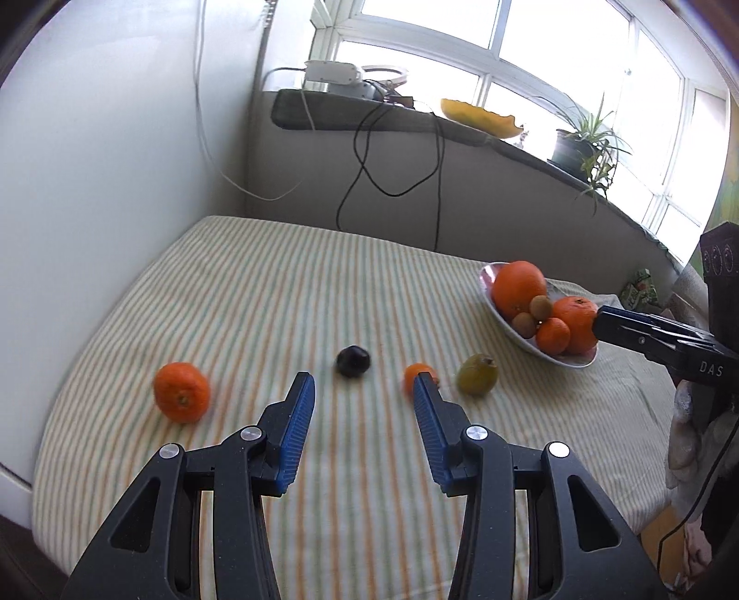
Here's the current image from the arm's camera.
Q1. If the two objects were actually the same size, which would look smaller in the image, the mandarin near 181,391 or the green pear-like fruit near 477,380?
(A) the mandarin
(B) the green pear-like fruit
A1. B

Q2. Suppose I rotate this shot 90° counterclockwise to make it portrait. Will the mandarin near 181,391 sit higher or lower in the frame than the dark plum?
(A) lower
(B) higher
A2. A

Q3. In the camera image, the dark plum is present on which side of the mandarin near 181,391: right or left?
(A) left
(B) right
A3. B

